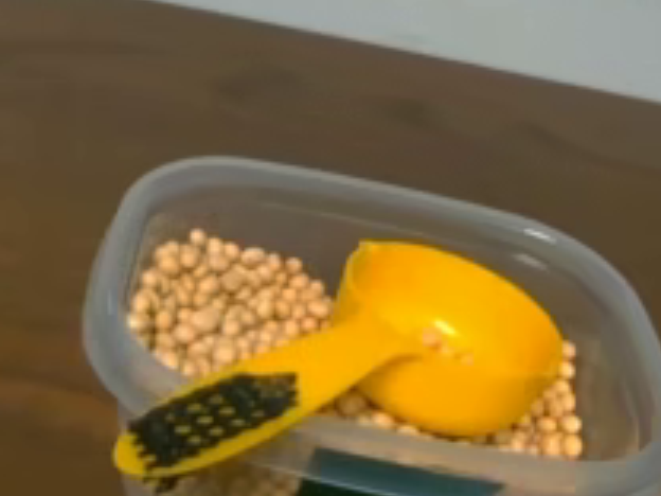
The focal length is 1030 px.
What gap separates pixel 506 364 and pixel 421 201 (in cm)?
6.0

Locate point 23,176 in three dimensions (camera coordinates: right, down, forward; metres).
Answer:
(-0.129, -0.030, 0.419)

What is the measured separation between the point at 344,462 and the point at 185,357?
0.181ft

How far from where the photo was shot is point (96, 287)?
0.261 m

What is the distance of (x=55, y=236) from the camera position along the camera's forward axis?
1.282ft

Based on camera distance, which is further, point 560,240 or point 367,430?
point 560,240

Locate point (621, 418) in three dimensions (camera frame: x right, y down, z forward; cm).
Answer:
(7.8, 4.6, 29.8)

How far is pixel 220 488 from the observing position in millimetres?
269

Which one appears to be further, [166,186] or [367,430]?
[166,186]

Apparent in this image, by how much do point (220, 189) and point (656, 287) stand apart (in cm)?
24.9

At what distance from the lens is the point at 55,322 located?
13.89 inches

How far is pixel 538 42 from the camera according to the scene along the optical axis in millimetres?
638

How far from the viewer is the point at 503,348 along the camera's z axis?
0.310 m

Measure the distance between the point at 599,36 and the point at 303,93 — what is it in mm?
202

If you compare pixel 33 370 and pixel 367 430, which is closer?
pixel 367 430

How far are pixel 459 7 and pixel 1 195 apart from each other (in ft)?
1.069

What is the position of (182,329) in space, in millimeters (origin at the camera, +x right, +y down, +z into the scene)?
(-41, 22, 285)

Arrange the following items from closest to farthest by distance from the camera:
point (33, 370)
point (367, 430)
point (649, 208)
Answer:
point (367, 430)
point (33, 370)
point (649, 208)

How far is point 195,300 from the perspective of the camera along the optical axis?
11.91 inches

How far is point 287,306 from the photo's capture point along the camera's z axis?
1.054 feet

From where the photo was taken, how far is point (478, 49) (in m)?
0.638

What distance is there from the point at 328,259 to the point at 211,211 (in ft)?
0.140

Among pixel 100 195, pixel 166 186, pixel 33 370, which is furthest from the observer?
pixel 100 195
